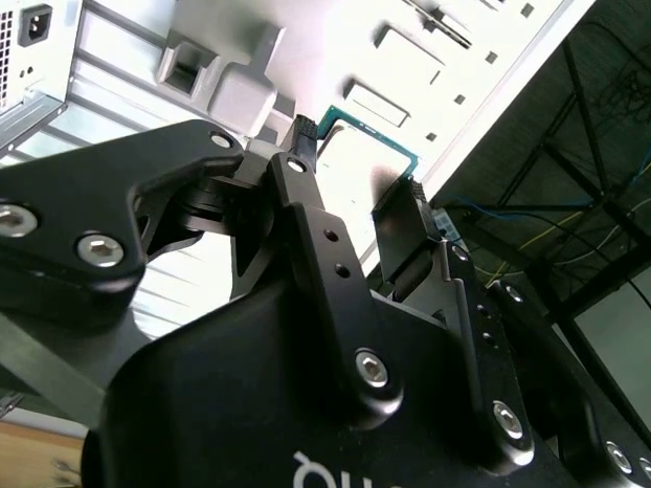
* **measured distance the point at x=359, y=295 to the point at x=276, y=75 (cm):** 30.0
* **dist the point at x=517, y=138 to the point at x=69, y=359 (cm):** 138.0
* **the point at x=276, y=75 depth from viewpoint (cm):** 33.9
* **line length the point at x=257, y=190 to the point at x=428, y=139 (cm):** 31.1
